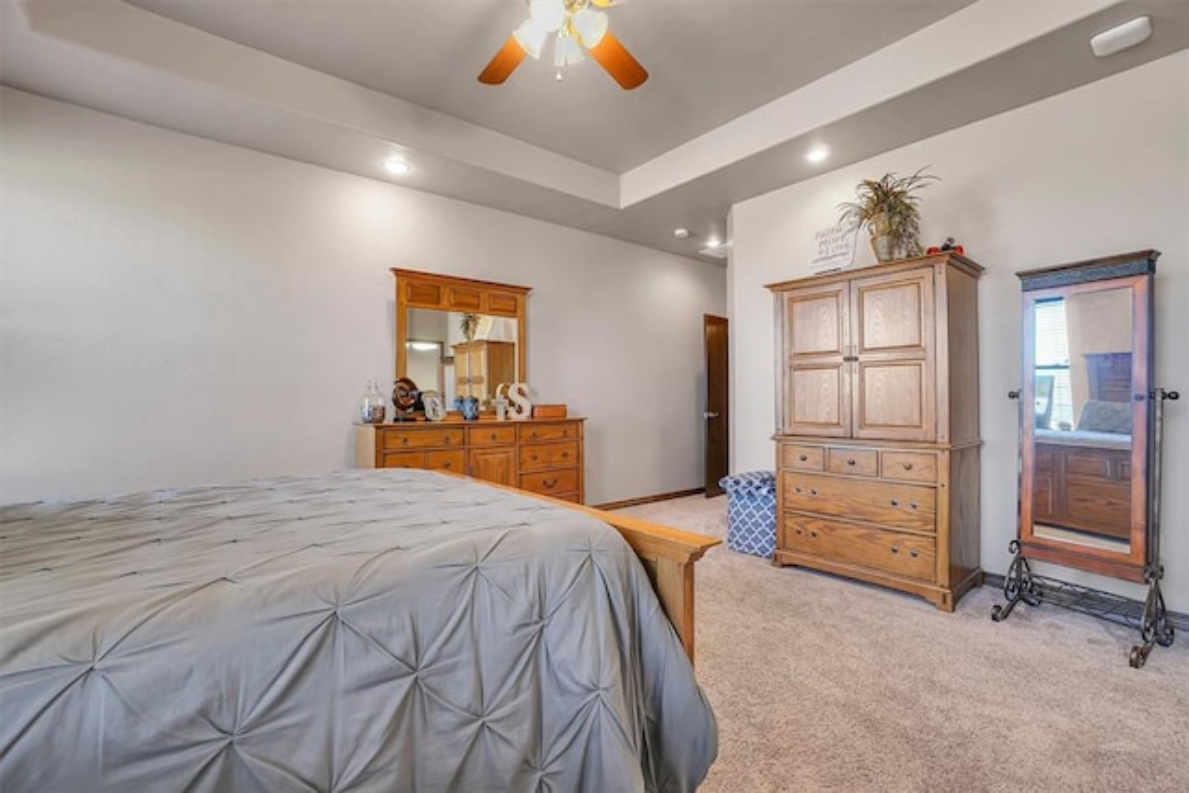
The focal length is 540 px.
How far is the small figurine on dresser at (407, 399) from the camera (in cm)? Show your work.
Edges: (406, 376), (406, 421)
Real size ≈ 32.9 cm
Size in the image = 421 − 376 = 45 px
Depth = focal length × real size ÷ size in the image = 540 × 32.9 ÷ 45 = 394.8 cm
